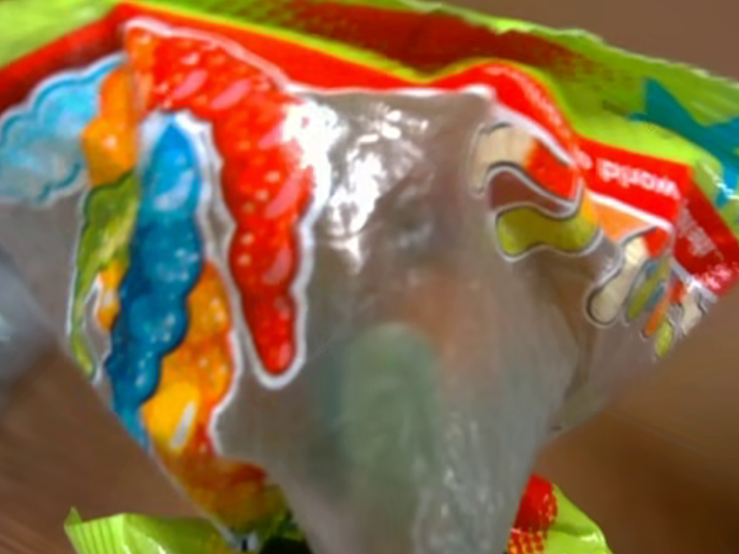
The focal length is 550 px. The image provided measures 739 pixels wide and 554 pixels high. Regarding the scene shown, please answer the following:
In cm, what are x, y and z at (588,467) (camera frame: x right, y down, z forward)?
(32.5, 28.2, 79.1)

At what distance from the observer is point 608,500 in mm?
785

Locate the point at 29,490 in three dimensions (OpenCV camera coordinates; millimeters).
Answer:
(-273, 172, 444)

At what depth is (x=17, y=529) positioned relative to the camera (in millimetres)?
431

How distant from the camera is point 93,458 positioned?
1.557 feet

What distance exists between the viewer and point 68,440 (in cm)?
47.1

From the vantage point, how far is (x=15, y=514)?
434 millimetres

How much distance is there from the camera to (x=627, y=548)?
766mm

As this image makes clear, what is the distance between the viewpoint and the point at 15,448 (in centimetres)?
45.1

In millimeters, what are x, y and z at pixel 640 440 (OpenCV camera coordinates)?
(449, 270, 880)

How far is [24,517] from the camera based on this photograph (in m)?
0.43

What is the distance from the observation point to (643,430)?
895 millimetres
